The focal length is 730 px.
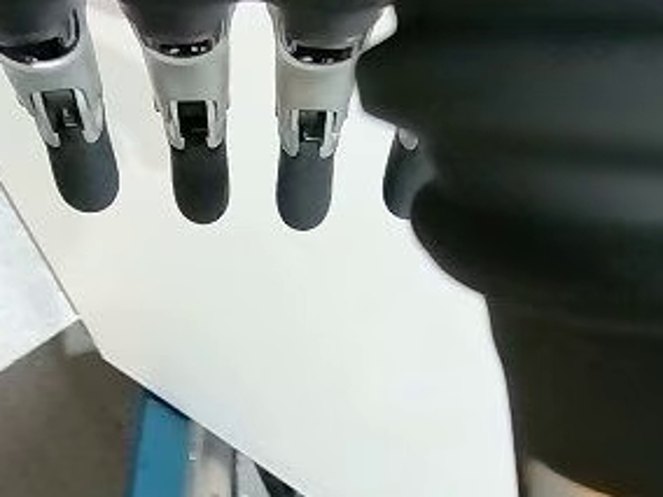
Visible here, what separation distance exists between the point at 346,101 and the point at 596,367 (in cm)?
11.6

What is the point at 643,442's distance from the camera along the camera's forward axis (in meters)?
0.062

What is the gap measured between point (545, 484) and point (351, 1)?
0.060m

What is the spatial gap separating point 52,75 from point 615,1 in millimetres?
111

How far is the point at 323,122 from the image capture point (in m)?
0.172

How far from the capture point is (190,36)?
0.109 m

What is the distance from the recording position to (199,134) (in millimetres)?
173

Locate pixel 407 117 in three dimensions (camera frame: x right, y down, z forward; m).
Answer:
(0.006, -0.010, 0.063)

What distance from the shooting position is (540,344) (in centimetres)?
6.4

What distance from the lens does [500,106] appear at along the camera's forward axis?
0.056 metres

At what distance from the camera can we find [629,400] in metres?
0.061

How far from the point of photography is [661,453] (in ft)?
0.202

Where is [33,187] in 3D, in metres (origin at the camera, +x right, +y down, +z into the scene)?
(-0.217, -0.044, 0.527)

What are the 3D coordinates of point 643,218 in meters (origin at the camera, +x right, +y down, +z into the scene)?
(0.022, -0.002, 0.056)

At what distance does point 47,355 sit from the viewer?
67.1cm
